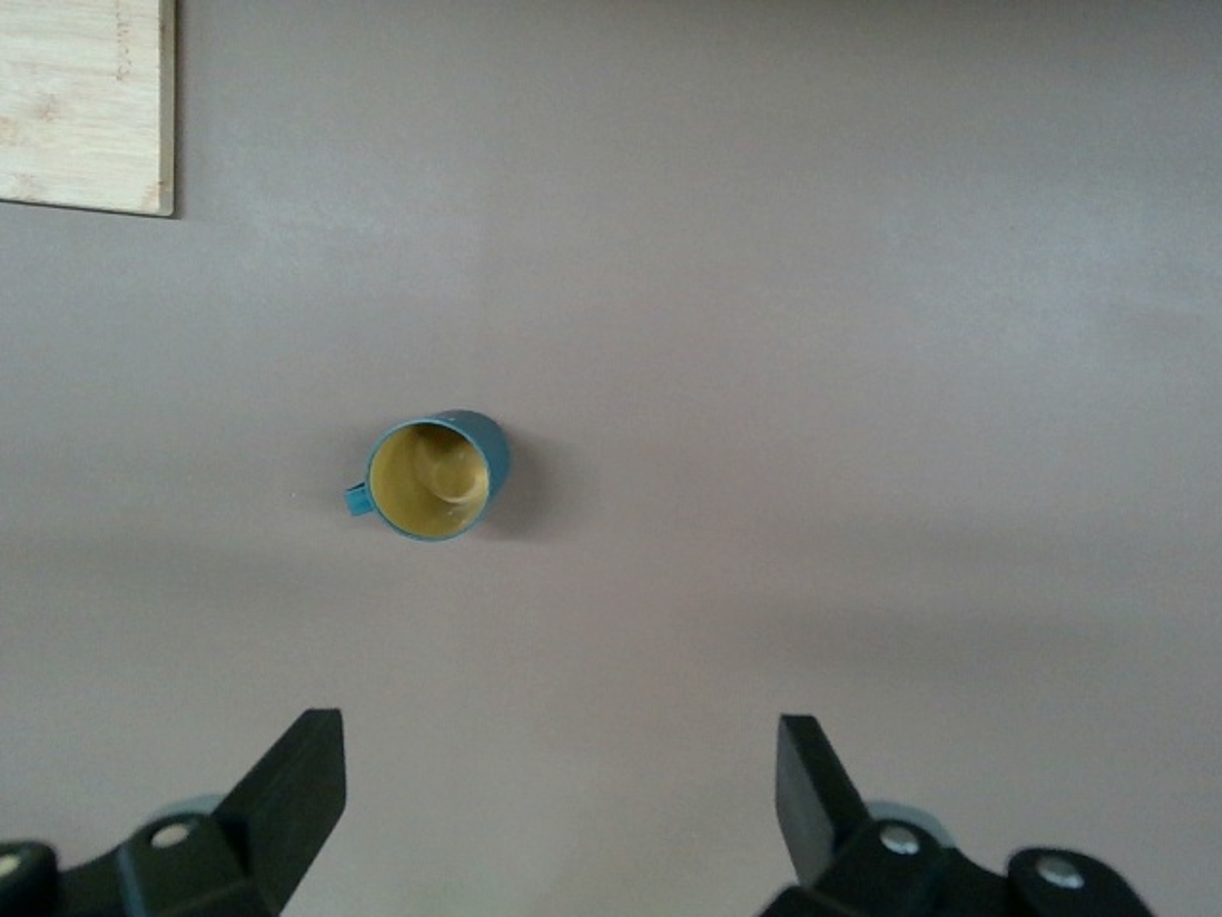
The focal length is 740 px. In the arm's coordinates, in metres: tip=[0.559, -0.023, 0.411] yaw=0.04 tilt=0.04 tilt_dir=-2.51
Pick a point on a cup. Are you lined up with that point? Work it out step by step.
Cup: pixel (440, 467)
Going straight down, the gripper lands at: (615, 464)
Offset right in the image ~ -0.136 m
Offset up in the image ~ -0.001 m
Image right, in the arm's axes = (cos(yaw), sin(yaw)) = (cos(0.04), sin(0.04)) = (0.999, 0.040)
Image up, in the arm's axes = (-sin(yaw), cos(yaw)) = (-0.040, 0.999)
Move = offset right * image right + offset up * image up = -0.136 * (0.999, 0.040) + (-0.001) * (-0.040, 0.999) = (-0.136, -0.006) m
New position = tip + move = (0.559, -0.023) + (-0.136, -0.006) = (0.423, -0.029) m
Distance to move = sqrt((-0.136)**2 + (-0.006)**2) = 0.136 m
Lined up (within 0.02 m)? 0.136 >= 0.02, so no
